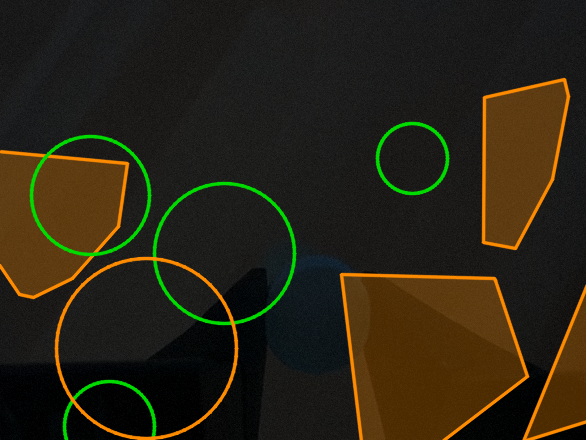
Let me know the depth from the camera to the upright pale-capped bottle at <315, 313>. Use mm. It's roughly 92 mm from the lens.
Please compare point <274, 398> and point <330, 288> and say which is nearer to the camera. Point <330, 288> sits closer.
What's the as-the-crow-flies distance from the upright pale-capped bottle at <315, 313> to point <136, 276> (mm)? Straight line: 155 mm.
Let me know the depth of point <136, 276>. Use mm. Estimated at 216 mm.
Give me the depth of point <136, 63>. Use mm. Approximately 227 mm.
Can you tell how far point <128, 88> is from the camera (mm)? 226 mm, roughly.
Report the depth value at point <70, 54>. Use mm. The camera is 227 mm from point <70, 54>.
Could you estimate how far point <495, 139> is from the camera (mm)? The camera is 228 mm from point <495, 139>.
